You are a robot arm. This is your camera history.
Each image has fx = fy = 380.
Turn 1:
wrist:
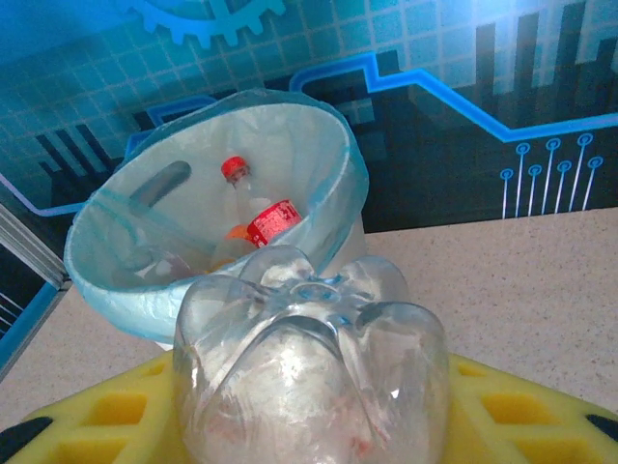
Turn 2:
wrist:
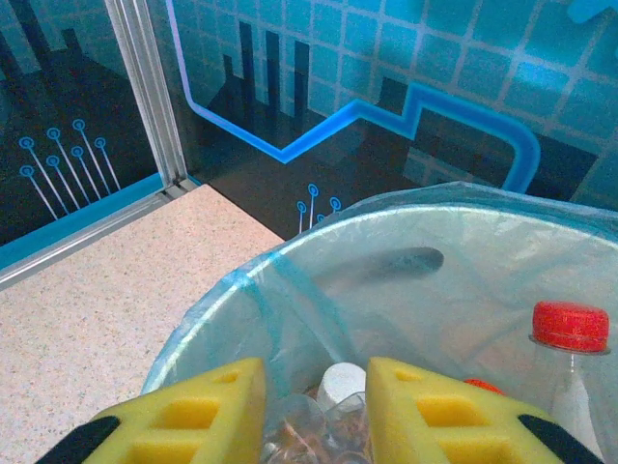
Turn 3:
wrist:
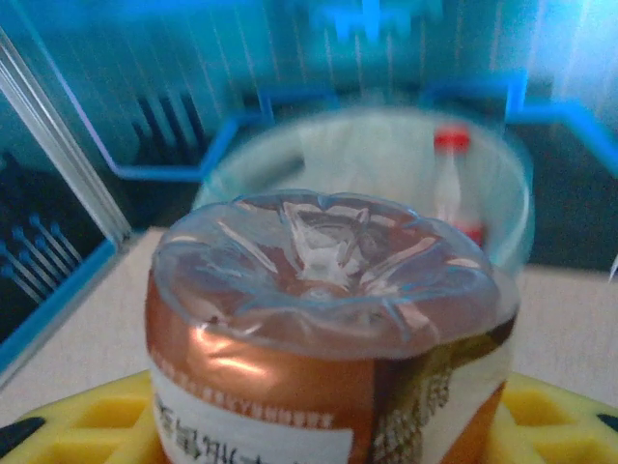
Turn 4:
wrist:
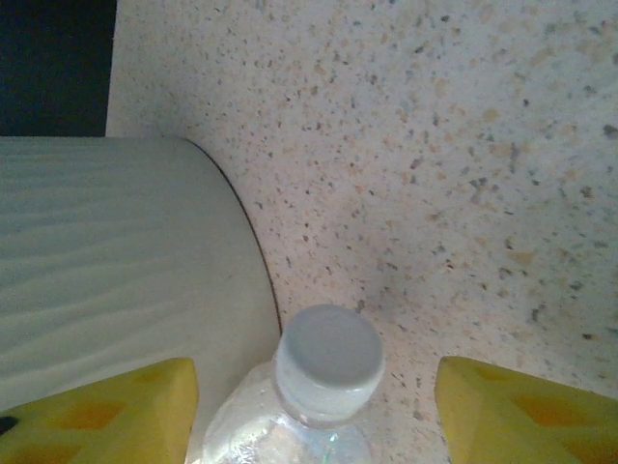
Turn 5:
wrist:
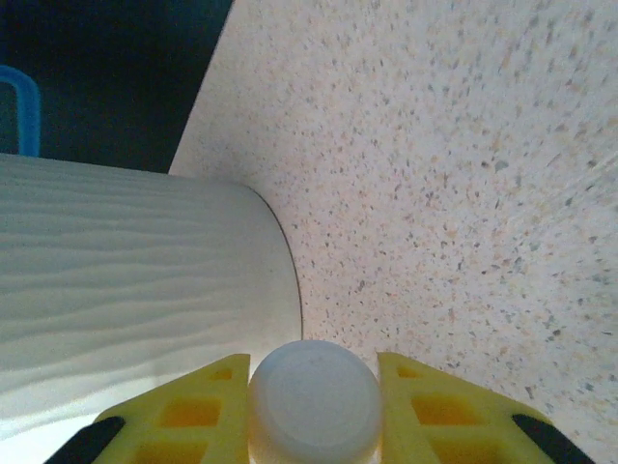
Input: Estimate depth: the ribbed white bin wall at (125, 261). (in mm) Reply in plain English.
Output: As far as I can tell, the ribbed white bin wall at (125, 261) is 205 millimetres from the camera.
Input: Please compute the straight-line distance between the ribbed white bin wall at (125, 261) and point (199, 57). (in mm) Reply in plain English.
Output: The segment joining the ribbed white bin wall at (125, 261) and point (199, 57) has a length of 257 millimetres.
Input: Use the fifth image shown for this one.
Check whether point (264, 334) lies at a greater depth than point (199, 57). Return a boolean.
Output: false
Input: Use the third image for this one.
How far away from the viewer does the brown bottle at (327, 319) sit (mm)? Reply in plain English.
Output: The estimated depth of the brown bottle at (327, 319) from the camera is 60 millimetres.
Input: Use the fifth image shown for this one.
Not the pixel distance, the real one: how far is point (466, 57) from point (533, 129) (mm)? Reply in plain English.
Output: Taking depth into account, point (466, 57) and point (533, 129) are 46 millimetres apart.
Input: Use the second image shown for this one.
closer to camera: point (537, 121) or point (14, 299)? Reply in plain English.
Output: Point (537, 121) and point (14, 299) differ in depth, and the closer of them is point (537, 121).
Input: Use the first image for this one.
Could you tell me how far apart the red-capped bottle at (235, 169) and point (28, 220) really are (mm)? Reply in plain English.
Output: From the red-capped bottle at (235, 169) to point (28, 220) it is 592 millimetres.
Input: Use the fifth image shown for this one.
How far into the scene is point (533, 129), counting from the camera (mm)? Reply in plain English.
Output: From where the picture was taken, point (533, 129) is about 146 millimetres away.
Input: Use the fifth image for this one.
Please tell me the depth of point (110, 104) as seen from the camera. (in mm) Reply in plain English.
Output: Along the camera's viewing axis, point (110, 104) is 388 millimetres out.
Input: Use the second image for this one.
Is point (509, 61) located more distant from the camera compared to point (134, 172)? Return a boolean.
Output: false
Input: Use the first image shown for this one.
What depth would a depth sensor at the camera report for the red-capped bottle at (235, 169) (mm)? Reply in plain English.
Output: Looking through the camera, the red-capped bottle at (235, 169) is about 444 millimetres away.
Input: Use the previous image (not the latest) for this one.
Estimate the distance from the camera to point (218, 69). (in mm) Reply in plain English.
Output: The camera depth at point (218, 69) is 192 millimetres.
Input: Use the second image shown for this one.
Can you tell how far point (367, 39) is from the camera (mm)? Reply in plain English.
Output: The image puts point (367, 39) at a depth of 323 millimetres.
